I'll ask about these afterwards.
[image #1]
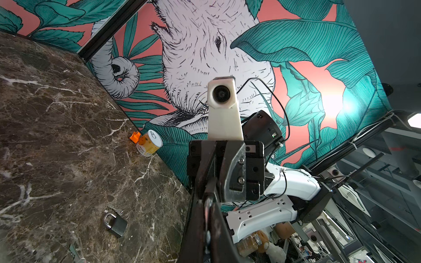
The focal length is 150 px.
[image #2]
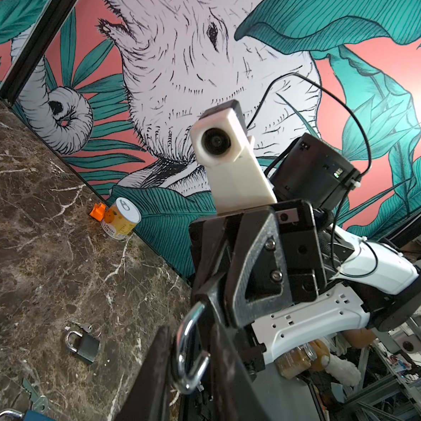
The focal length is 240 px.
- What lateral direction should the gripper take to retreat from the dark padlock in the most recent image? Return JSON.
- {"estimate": "right"}
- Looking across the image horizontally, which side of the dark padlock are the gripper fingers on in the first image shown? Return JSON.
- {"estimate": "right"}
